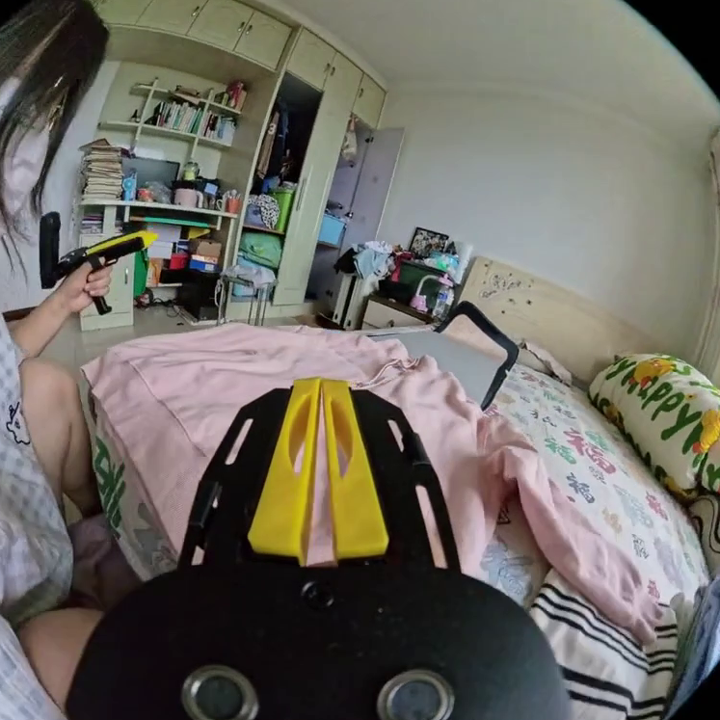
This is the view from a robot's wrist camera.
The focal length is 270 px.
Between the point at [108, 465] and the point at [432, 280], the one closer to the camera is the point at [108, 465].
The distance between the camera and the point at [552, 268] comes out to 1.81 m.
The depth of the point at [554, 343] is 1.76 m.
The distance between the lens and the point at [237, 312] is 2.23 m.
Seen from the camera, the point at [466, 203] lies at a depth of 2.13 m.
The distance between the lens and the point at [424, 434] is 0.44 m.
